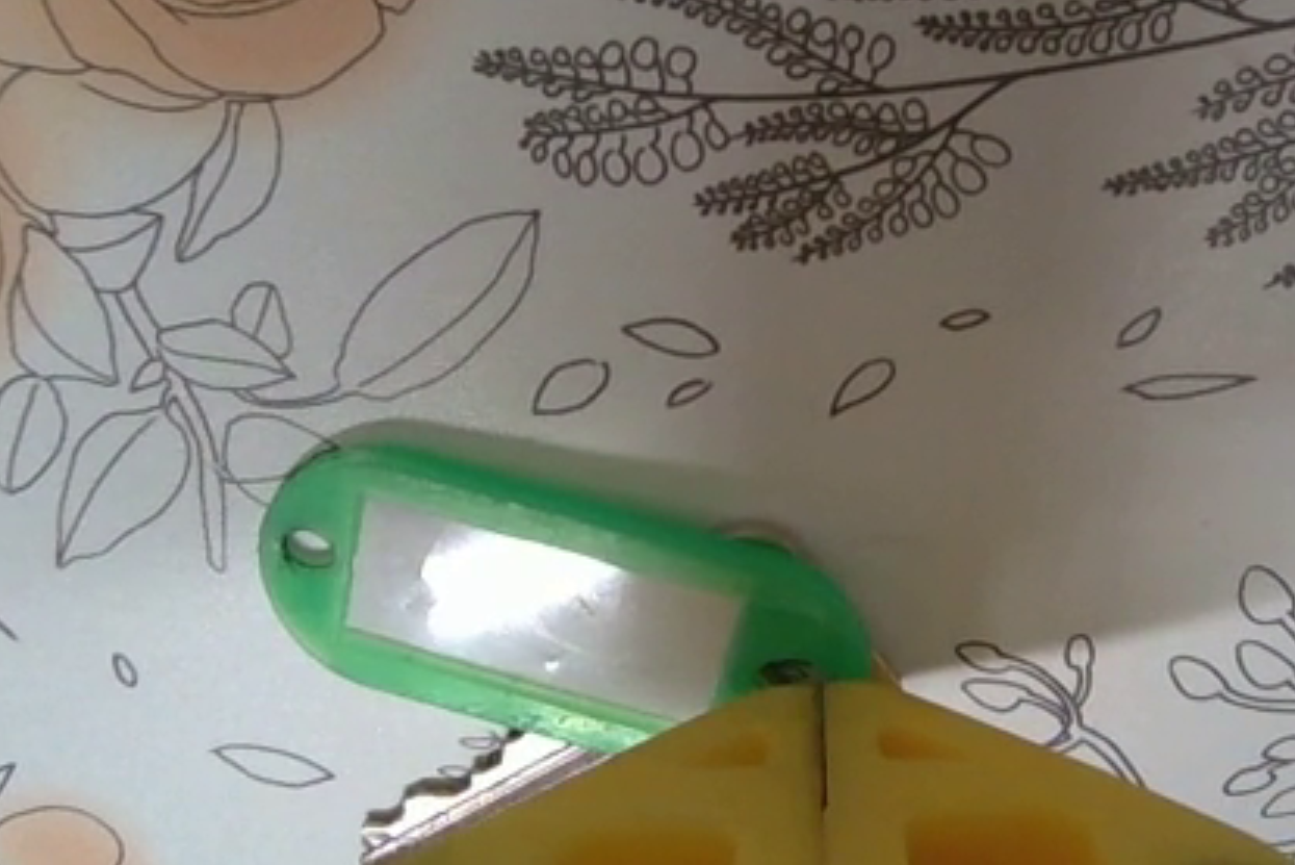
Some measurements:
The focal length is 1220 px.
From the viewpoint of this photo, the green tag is 9.5 cm away.
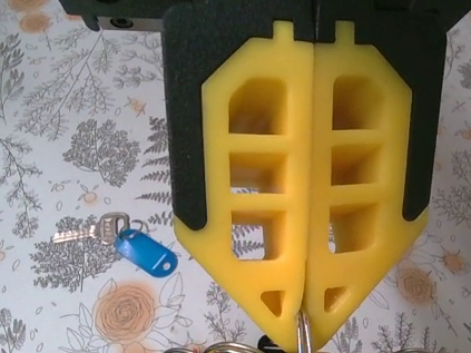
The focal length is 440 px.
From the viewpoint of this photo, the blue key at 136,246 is 30.9 cm away.
